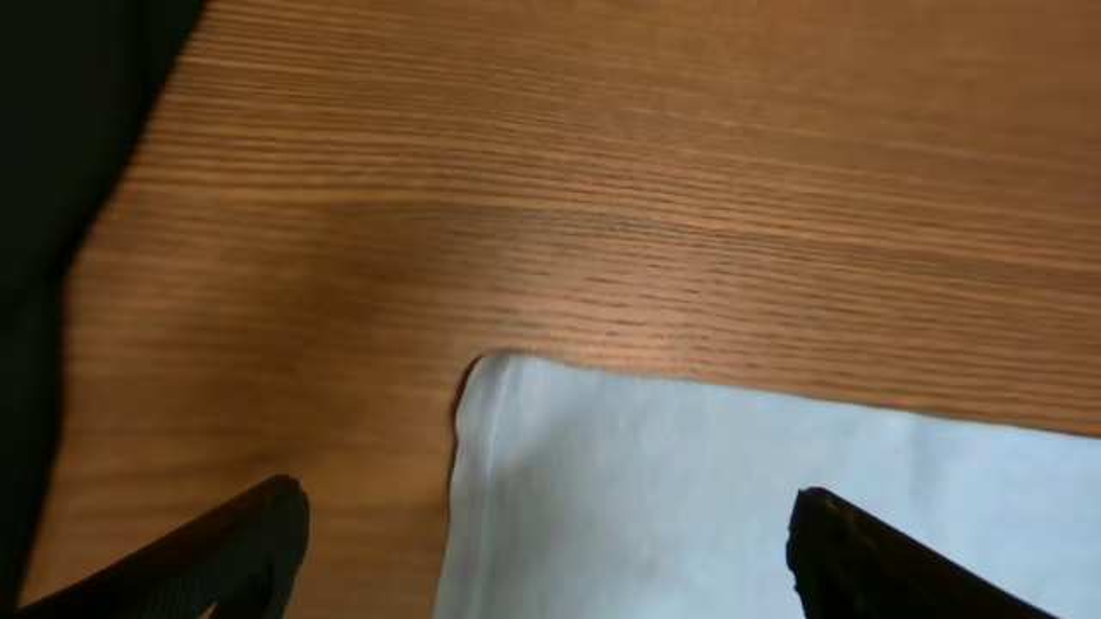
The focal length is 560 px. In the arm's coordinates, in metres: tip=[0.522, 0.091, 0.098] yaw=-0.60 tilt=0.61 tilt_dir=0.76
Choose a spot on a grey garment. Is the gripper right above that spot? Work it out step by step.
Grey garment: at (628, 478)
Spot straight below the gripper: (508, 448)
Gap right in the picture ~ 0.043 m
Gap up in the picture ~ -0.011 m
Picture right, in the arm's axes = (cos(yaw), sin(yaw)) = (cos(-0.60), sin(-0.60)) = (0.825, -0.565)
Picture up, in the arm's axes = (-sin(yaw), cos(yaw)) = (0.565, 0.825)
Move = gap right * picture right + gap up * picture up = 0.043 * (0.825, -0.565) + (-0.011) * (0.565, 0.825) = (0.029, -0.033) m
Target = tip + move = (0.522, 0.091) + (0.029, -0.033) = (0.551, 0.058) m
Distance to move = sqrt(0.029**2 + (-0.033)**2) = 0.044 m
Lined up (within 0.02 m)? 0.044 >= 0.02, so no
